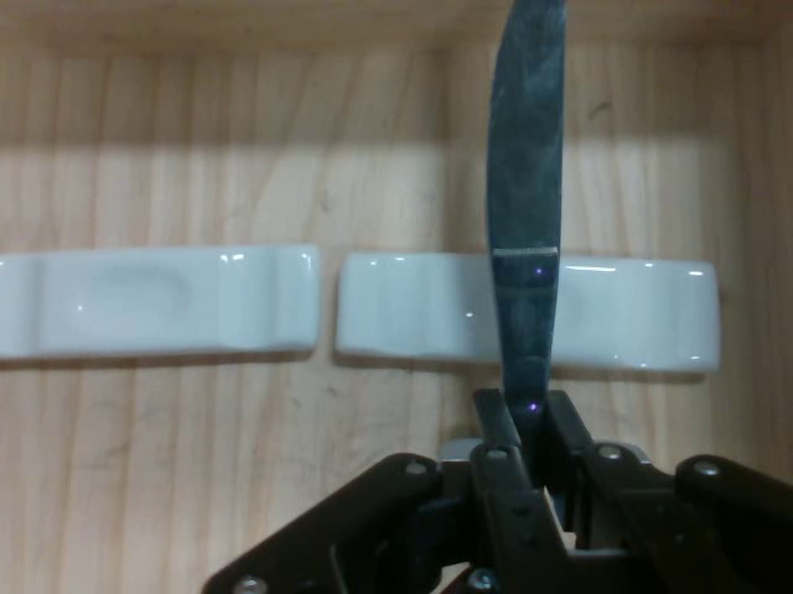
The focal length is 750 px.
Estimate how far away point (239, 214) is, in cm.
24.9
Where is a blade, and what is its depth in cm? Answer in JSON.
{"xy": [527, 102], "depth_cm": 17.3}
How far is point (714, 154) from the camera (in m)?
0.241
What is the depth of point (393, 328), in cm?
23.0
